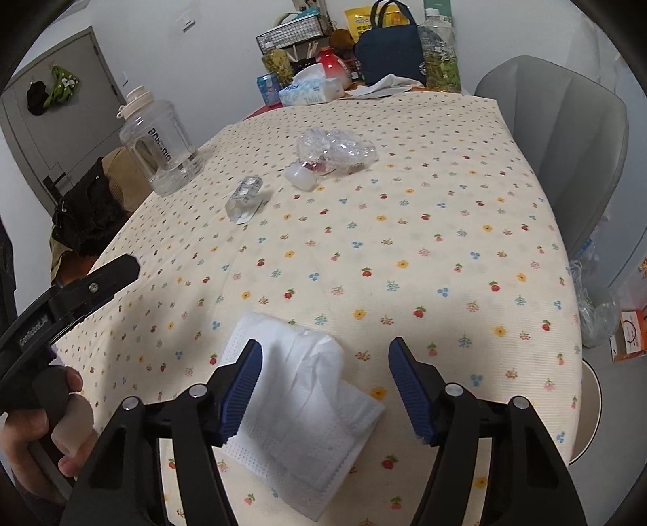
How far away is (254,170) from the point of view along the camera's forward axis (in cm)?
32.1

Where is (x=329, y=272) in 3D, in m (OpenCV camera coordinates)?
(0.004, -0.003, 0.178)

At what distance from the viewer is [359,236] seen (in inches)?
7.58

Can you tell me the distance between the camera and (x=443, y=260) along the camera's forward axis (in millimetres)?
159

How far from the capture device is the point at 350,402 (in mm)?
119

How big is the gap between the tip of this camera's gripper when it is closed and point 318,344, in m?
0.010

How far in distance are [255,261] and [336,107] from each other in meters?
0.427

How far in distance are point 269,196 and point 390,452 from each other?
259mm

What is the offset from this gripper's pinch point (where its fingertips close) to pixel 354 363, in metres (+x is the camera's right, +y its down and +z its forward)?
(0.016, 0.012, 0.006)

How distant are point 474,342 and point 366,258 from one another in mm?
95

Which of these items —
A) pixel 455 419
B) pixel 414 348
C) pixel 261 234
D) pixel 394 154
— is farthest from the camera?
pixel 394 154

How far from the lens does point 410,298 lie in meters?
0.150

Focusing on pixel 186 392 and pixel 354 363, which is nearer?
pixel 186 392

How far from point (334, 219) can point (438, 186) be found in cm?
10.5

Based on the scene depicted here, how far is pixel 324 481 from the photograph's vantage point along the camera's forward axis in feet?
0.311

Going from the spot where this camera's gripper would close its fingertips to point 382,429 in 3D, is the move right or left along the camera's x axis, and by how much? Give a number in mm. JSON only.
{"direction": "right", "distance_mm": 29}

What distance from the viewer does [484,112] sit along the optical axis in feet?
1.042

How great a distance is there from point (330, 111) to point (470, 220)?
40.5 centimetres

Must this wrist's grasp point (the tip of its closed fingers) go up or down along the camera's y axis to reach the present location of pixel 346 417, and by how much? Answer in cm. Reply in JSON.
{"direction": "down", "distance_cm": 3.6}

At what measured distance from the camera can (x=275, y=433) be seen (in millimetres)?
117

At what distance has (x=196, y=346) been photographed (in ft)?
0.551

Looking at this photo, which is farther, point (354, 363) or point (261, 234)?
point (261, 234)

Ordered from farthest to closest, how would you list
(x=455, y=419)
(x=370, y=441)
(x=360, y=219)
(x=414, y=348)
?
1. (x=360, y=219)
2. (x=414, y=348)
3. (x=370, y=441)
4. (x=455, y=419)

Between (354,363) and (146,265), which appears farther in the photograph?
(146,265)

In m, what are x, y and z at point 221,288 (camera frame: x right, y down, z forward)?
(-0.086, 0.010, 0.197)

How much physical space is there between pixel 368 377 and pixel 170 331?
0.554 ft

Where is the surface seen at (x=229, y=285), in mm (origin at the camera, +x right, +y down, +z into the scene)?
(-78, 7, 197)
